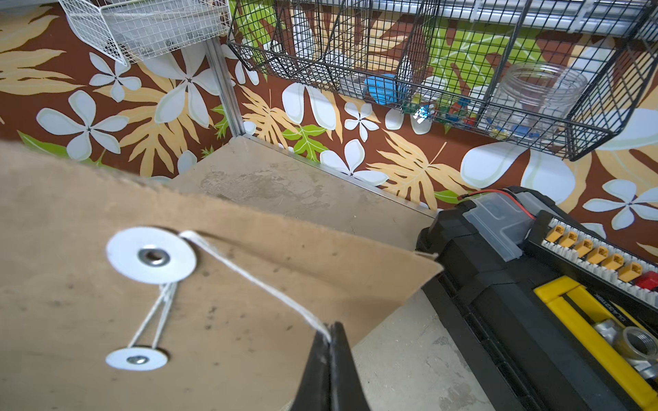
Question: Which is at less depth: the spot at [387, 141] or the spot at [338, 19]?
Answer: Of the spot at [387, 141] and the spot at [338, 19], the shallower in depth is the spot at [338, 19].

Question: Which is at less depth: the spot at [488, 269] or the spot at [137, 265]?
Answer: Of the spot at [488, 269] and the spot at [137, 265], the shallower in depth is the spot at [137, 265].

Question: Which is at less depth: the spot at [408, 181] or the spot at [524, 78]?
Answer: Of the spot at [408, 181] and the spot at [524, 78], the shallower in depth is the spot at [524, 78].

Question: How far off is the spot at [507, 89] from whoever took this picture? Use centimeters.
Answer: From where the picture was taken, the spot at [507, 89] is about 29.9cm away.

Question: Not the pixel distance, the real one: how far is the spot at [137, 265] from the spot at [338, 19]? Use centimeters.
Answer: The 3D distance between the spot at [137, 265] and the spot at [338, 19] comes to 53.7cm.

